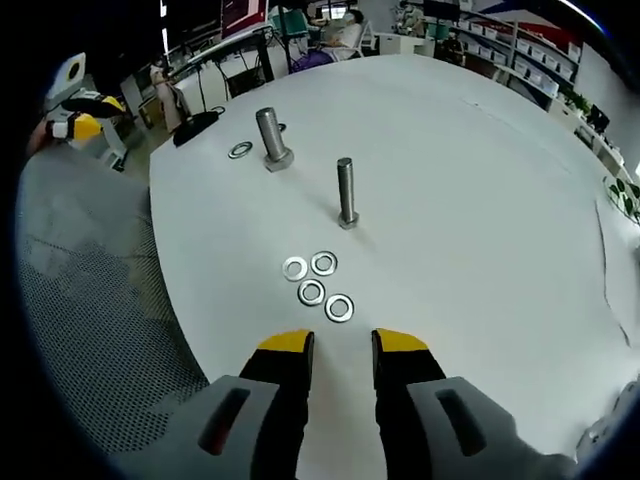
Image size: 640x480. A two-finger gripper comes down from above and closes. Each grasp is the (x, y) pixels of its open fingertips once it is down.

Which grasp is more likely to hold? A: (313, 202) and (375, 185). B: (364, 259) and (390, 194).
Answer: A

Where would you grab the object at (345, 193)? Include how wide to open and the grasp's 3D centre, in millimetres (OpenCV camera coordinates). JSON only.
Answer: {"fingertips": [[322, 193], [373, 199]], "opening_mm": 36, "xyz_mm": [9, -30, 144]}

